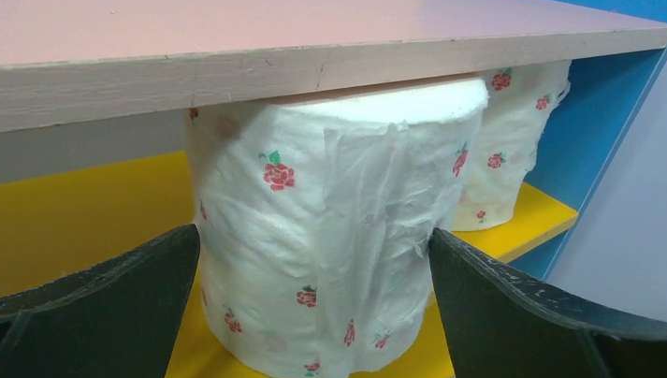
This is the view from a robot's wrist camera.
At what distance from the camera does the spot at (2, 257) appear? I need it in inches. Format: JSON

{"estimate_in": 7.7}

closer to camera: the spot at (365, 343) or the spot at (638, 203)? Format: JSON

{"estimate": "spot at (365, 343)"}

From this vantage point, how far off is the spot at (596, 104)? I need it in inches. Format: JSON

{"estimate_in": 10.6}

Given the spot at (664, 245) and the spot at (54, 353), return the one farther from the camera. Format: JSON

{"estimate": "spot at (664, 245)"}

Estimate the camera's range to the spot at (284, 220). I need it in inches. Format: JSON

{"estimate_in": 4.6}

